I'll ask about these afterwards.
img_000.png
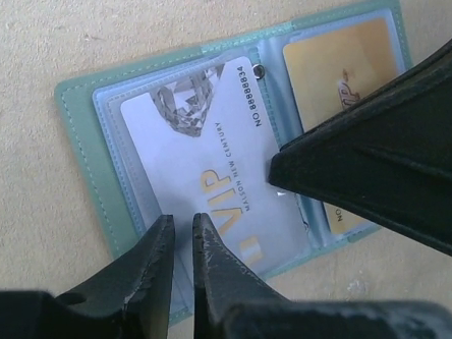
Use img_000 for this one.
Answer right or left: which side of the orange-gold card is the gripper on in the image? left
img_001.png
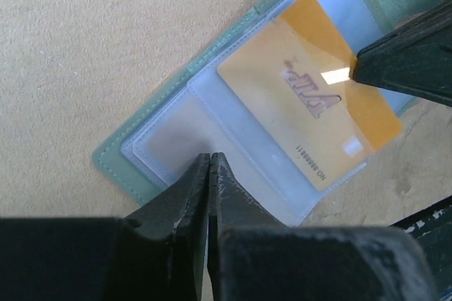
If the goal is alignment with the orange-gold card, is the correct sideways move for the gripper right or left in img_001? right
